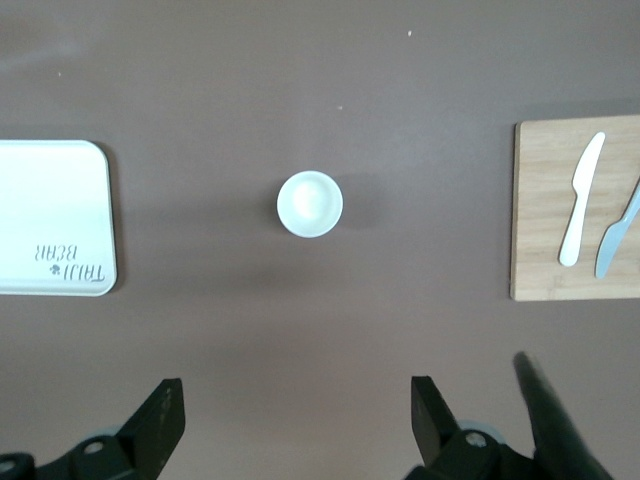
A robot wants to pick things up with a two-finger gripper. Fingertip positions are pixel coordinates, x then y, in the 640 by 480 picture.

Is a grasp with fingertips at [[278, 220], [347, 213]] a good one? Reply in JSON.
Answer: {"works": true}

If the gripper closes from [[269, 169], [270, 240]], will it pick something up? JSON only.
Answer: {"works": false, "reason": "slips"}

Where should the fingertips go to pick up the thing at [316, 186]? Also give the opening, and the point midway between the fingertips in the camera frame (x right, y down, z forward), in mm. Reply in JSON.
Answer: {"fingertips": [[278, 189], [336, 228]], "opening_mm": 89, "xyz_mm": [-19, -42, 495]}

